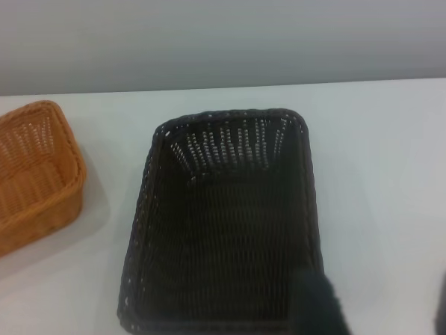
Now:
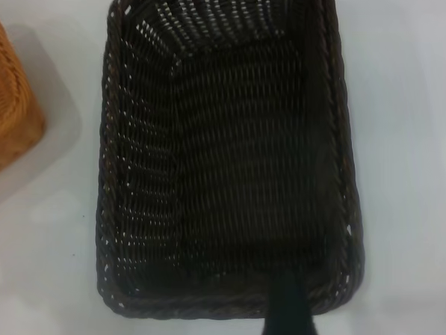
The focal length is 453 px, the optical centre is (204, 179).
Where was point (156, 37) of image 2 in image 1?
[182, 156]
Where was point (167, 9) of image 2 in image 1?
[194, 138]
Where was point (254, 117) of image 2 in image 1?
[247, 220]
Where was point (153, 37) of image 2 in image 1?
[180, 155]
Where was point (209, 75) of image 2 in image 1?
[216, 189]
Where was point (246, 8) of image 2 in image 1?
[249, 145]
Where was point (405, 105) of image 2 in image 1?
[358, 225]
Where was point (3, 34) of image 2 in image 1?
[73, 137]
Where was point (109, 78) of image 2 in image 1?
[148, 172]
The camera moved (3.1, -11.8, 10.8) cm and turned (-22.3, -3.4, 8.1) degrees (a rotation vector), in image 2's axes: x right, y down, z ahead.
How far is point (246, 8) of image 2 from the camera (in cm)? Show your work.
Same point in image 1: (249, 145)
Lens distortion: small
With the camera's turn undone = (249, 145) rotated by (22.3, 3.4, -8.1) degrees = (264, -58)
Shift in y = -58 − 8 = -66 px
Pixels from centre = -58 − 179 = -237 px
Depth = (focal length × move down − pixels from centre × move ahead) / shift = (453 × (-11.8) − (-237) × 10.8) / (-66) = (-5345.4 − (-2559.6)) / (-66) = -2785.8 / (-66) = 42.2 cm
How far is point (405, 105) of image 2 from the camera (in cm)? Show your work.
Same point in image 1: (358, 225)
Lens distortion: small
With the camera's turn undone = (358, 225) rotated by (22.3, 3.4, -8.1) degrees = (389, 18)
Shift in y = 18 − 105 = -87 px
Pixels from centre = 18 − 179 = -161 px
Depth = (focal length × move down − pixels from centre × move ahead) / shift = (453 × (-11.8) − (-161) × 10.8) / (-87) = (-5345.4 − (-1738.8)) / (-87) = -3606.6 / (-87) = 41.5 cm
